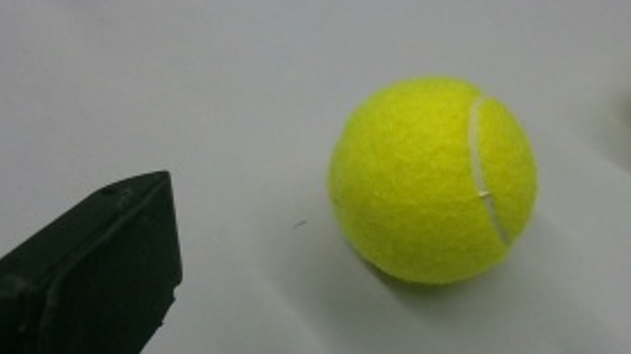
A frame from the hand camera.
Moving sideways at a steady speed, the yellow ball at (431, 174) would exit the picture slowest by heading which way, left or right? left
Which direction, left or right, would you tug the yellow ball to get it nearer the middle of the image? left
